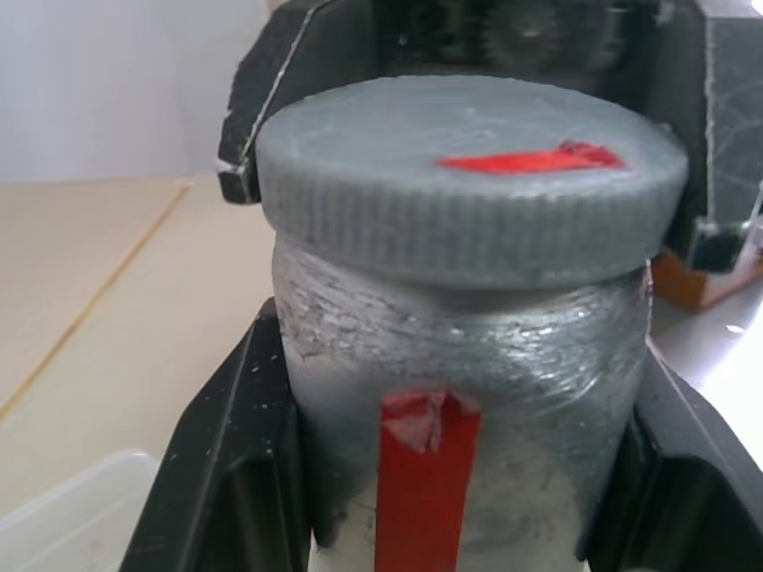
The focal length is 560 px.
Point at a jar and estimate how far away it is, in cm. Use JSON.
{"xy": [466, 420], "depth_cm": 5.6}
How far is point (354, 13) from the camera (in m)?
0.101
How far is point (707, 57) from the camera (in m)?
0.066
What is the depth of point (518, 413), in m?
0.056
